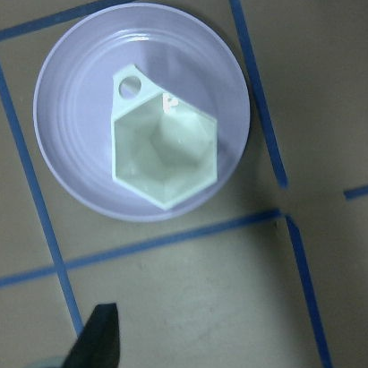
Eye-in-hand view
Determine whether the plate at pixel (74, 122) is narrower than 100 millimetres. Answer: no
